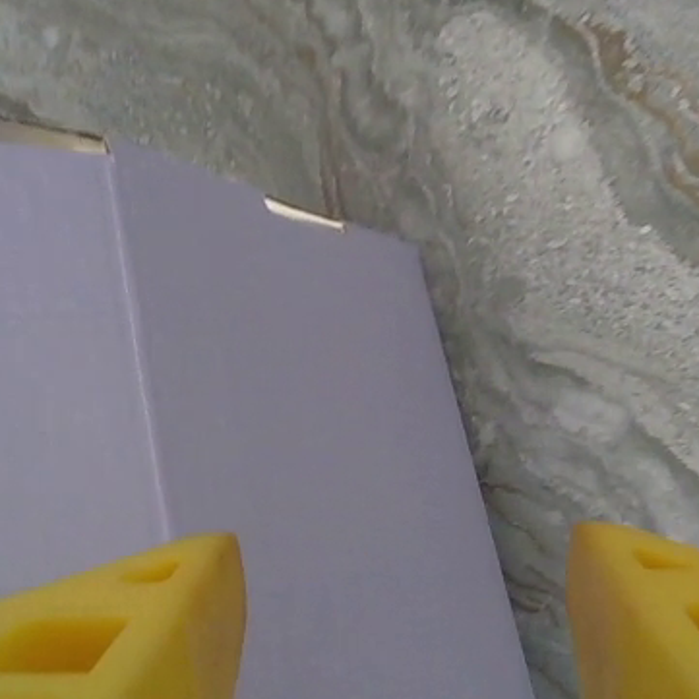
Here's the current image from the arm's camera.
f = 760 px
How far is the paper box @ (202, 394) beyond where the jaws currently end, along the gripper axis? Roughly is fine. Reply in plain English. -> The paper box @ (202, 394): 64 mm.
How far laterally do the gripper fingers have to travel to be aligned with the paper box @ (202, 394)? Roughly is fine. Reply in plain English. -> Close to 42 mm left.
